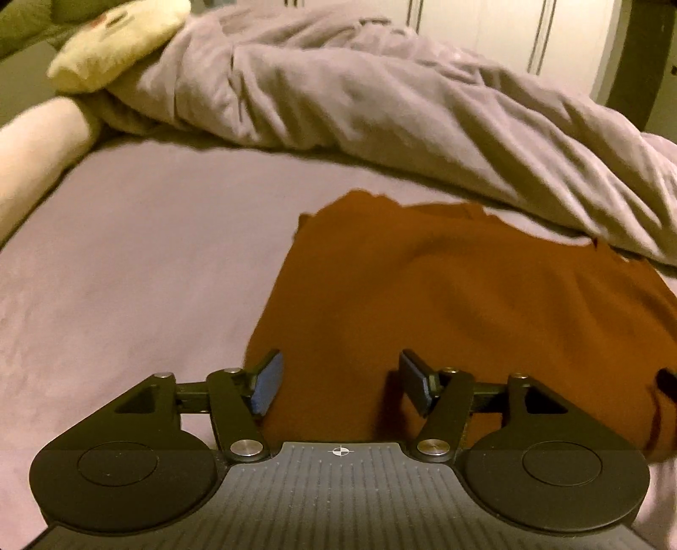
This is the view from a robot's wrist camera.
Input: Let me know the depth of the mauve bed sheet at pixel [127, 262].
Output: The mauve bed sheet at pixel [127, 262] sits about 243 millimeters away.
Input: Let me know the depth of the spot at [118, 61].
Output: The spot at [118, 61] sits about 300 millimeters away.
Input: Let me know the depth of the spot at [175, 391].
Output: The spot at [175, 391] sits about 85 millimeters away.
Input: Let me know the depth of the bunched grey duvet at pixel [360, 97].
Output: The bunched grey duvet at pixel [360, 97] sits about 326 millimeters away.
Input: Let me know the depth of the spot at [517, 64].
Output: The spot at [517, 64] sits about 1391 millimeters away.
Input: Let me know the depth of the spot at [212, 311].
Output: The spot at [212, 311] sits about 220 millimeters away.
